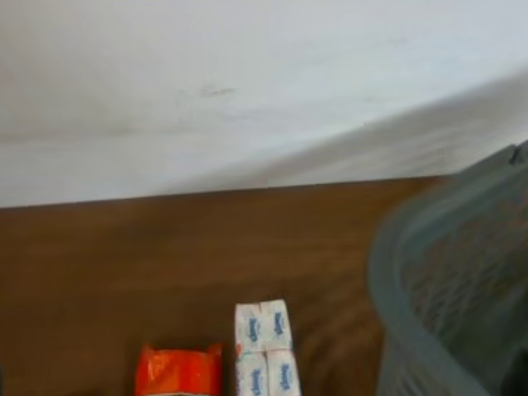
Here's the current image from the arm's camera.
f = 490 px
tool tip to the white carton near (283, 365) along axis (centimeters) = 27.2
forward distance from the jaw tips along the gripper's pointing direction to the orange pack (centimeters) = 29.1
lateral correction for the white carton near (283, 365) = right
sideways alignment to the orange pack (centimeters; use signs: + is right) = -9.0
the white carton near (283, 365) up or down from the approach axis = down
